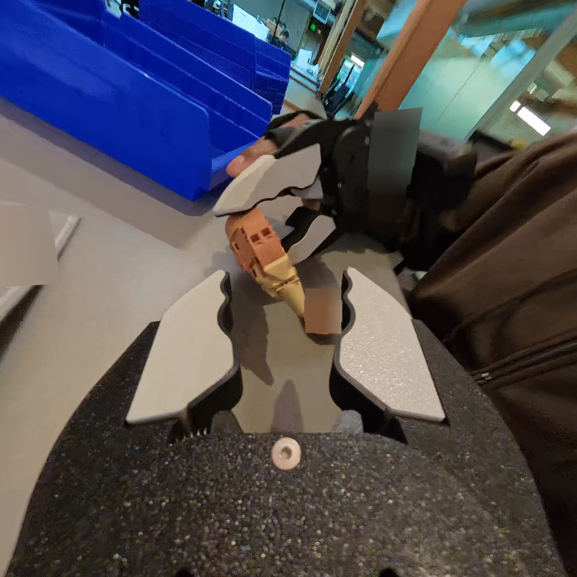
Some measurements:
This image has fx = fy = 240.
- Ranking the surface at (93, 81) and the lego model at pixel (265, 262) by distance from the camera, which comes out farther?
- the surface at (93, 81)
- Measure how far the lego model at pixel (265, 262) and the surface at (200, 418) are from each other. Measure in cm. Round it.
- 9 cm
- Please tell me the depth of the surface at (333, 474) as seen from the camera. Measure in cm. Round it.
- 5 cm
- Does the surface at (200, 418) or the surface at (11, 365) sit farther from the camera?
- the surface at (11, 365)
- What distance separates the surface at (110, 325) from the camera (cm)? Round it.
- 16 cm
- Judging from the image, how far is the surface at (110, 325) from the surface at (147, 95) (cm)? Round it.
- 21 cm
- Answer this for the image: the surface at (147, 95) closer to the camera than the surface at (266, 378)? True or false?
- false
